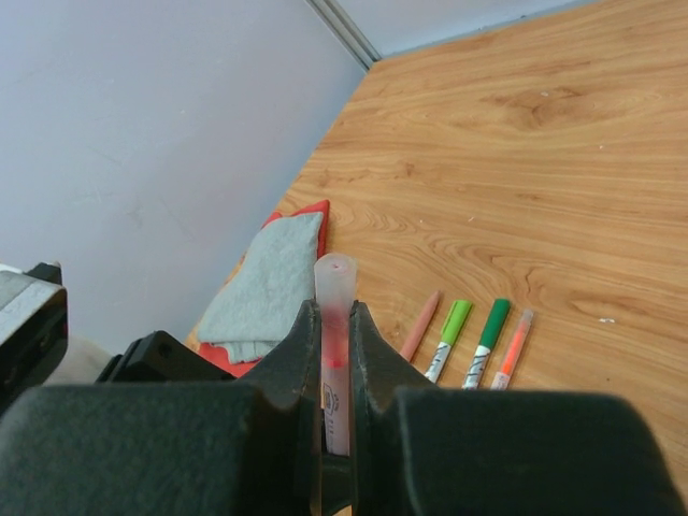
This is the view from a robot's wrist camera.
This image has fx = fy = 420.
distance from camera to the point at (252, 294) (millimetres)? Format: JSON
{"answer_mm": 547}
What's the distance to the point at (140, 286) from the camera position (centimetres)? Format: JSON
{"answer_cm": 71.7}
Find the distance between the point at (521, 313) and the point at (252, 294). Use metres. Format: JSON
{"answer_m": 0.340}
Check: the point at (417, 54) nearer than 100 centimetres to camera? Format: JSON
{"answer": true}
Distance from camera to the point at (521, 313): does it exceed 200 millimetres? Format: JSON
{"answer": true}
